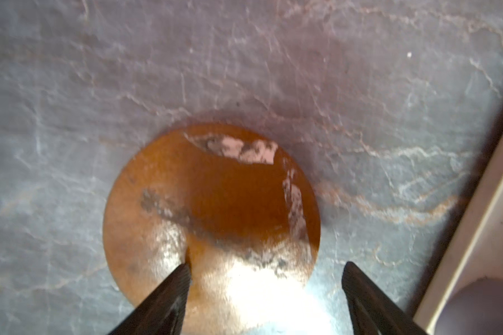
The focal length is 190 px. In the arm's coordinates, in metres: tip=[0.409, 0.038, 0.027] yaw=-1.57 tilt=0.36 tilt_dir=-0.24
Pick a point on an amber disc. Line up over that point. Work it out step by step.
Amber disc: at (213, 193)
Spot straight below the gripper: (263, 266)
Offset right in the picture ≈ -0.025 m
Offset up in the picture ≈ 0.037 m
Picture right, in the arm's axes = (cos(yaw), sin(yaw)) = (cos(-1.57), sin(-1.57)) = (0.001, -1.000)
Picture up, in the arm's axes = (-sin(yaw), cos(yaw)) = (1.000, 0.001)
Move = offset right * picture right + offset up * picture up = -0.025 * (0.001, -1.000) + 0.037 * (1.000, 0.001) = (0.037, 0.025) m
Goal = tip + move = (0.409, 0.038) + (0.037, 0.025) = (0.446, 0.063) m
Distance to move = sqrt(0.037^2 + 0.025^2) = 0.045 m
Already lined up (within 0.02 m)? 0.045 >= 0.02, so no
